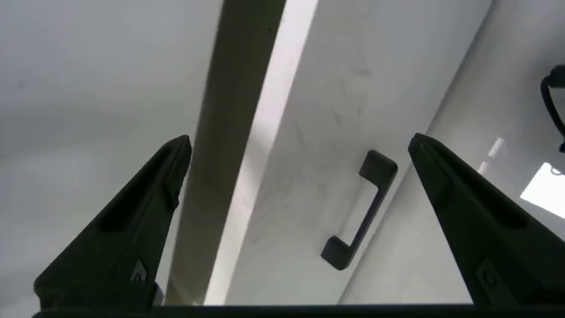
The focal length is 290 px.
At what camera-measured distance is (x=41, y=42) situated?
0.113 meters

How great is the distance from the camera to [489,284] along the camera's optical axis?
0.084m

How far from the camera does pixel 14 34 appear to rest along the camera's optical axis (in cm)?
10.6

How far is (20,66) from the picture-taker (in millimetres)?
112

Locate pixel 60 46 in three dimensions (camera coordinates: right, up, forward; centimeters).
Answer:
(-9.1, 4.9, 11.8)

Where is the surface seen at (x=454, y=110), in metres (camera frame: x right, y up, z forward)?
(0.244, 0.077, 0.411)

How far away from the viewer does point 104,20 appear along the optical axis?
0.123m

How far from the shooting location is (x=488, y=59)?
1.302 ft

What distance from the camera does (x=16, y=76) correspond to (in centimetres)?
11.3

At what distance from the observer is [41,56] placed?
0.115 m

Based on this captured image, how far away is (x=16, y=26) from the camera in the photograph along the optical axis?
105 mm
